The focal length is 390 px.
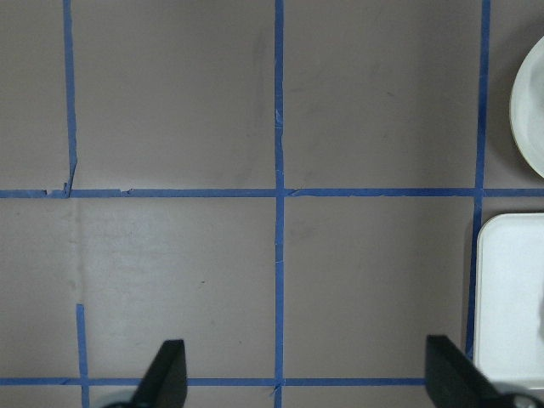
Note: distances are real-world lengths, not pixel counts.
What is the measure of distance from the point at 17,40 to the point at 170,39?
18.0 centimetres

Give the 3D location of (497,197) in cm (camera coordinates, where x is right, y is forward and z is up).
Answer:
(26.7, 47.6, 0.5)

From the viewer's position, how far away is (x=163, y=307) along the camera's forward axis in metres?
0.489

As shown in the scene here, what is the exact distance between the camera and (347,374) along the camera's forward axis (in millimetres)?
498

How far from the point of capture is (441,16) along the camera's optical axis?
454mm

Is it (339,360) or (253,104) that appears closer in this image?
(253,104)

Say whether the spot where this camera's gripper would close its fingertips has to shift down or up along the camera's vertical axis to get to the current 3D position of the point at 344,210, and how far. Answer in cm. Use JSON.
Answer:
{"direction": "up", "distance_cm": 4.9}

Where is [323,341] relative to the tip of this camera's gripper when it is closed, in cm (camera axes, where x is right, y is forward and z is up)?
(4.7, 33.4, -11.6)

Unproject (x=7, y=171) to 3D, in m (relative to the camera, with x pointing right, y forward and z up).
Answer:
(-0.325, 0.470, 0.036)

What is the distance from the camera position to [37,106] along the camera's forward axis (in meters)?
0.464

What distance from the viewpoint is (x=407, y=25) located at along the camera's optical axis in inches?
17.90

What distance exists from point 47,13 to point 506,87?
21.43 inches

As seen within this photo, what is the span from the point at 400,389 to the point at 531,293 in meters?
0.203

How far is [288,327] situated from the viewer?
0.492 m

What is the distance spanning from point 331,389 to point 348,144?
31.1cm

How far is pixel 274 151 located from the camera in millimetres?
470

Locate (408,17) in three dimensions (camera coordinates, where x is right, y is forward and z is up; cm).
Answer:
(15.2, 45.4, 21.3)

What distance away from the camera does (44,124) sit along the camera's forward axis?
0.466 m

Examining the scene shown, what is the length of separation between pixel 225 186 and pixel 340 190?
0.139 meters

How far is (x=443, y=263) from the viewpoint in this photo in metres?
0.484

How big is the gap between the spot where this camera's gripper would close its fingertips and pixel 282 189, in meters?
0.324

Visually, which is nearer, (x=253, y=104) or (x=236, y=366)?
(x=253, y=104)

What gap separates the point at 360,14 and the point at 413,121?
13.7cm

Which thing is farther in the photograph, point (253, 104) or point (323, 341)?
point (323, 341)

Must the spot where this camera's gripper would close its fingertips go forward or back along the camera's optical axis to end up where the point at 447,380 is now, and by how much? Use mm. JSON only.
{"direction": "back", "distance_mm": 32}
